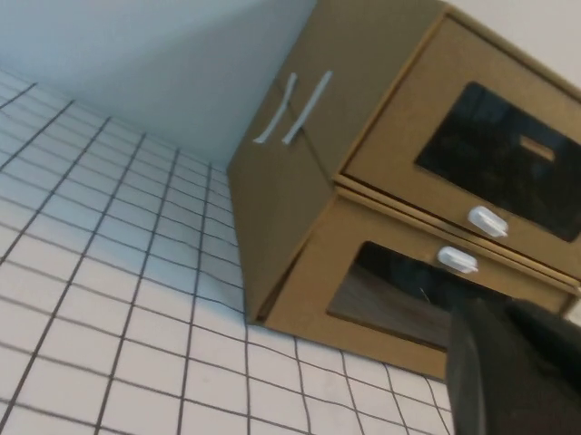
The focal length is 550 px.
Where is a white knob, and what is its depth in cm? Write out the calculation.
Position in the image: (481, 217)
Opposite edges: (470, 210), (507, 234)
Size in pixels = √((507 - 470)² + (234 - 210)²) = 44 px
Physical size ≈ 3.9 cm
Distance = focal length · physical size / size in pixels = 550 · 3.9 / 44 = 48.8 cm
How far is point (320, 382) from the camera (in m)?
0.46
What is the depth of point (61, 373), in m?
0.34
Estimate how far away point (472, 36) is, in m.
0.39
